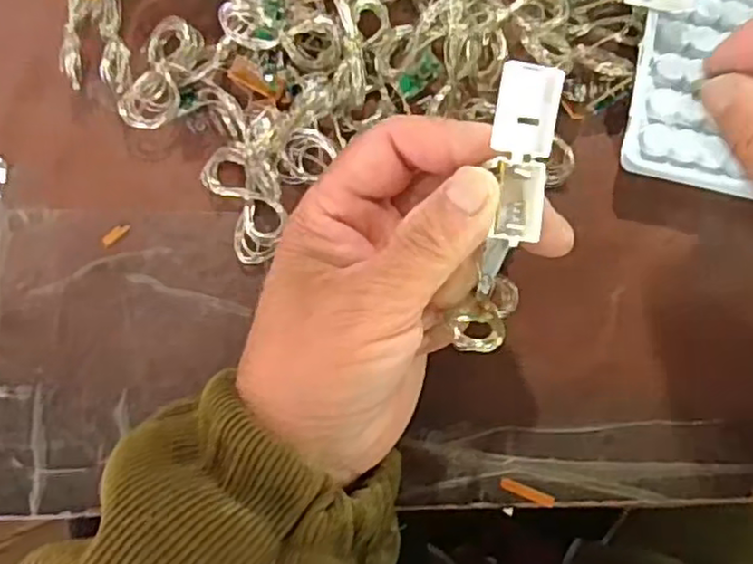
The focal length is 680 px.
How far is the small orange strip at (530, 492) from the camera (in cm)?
26.6
